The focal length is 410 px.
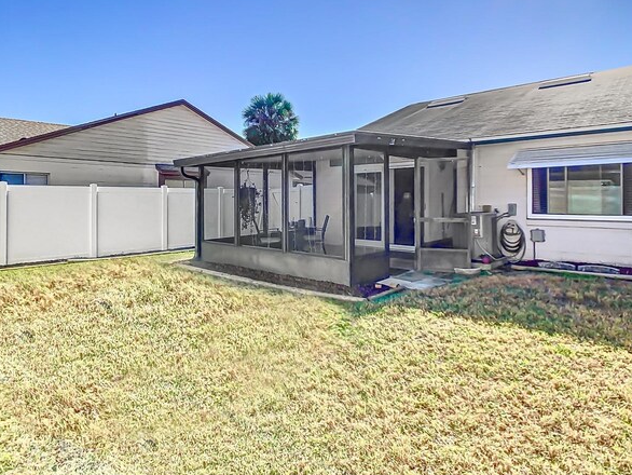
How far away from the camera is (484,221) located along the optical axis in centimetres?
946

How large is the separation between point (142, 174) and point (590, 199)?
15089 mm

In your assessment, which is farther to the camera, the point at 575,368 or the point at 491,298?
the point at 491,298

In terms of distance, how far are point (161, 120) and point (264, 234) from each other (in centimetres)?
990

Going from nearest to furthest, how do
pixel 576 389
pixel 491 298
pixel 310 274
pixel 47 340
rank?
pixel 576 389 < pixel 47 340 < pixel 491 298 < pixel 310 274

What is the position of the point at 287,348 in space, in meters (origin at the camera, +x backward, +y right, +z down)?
(-5.22, -0.36, 1.40)

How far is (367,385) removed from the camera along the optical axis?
4.21 metres

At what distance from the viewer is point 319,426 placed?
3561 mm

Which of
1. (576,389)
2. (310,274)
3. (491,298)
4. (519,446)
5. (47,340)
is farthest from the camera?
(310,274)

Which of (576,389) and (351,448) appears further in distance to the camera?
(576,389)

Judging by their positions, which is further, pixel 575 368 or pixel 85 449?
pixel 575 368

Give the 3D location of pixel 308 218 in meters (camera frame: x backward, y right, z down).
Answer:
(-11.04, -0.18, -0.51)

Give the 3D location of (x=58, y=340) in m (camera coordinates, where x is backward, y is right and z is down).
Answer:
(-5.65, -3.47, 1.39)

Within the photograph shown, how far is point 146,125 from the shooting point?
16.8 m

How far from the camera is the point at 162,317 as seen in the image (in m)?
6.62

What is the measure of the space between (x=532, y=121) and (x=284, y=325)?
765 centimetres

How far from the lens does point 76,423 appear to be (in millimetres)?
3747

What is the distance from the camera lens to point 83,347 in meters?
5.47

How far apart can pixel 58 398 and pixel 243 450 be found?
7.20ft

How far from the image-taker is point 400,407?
3.79 m

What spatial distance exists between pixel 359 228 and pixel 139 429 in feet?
19.1

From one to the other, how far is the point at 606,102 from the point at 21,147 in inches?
671

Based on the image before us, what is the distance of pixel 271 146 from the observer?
9.01m
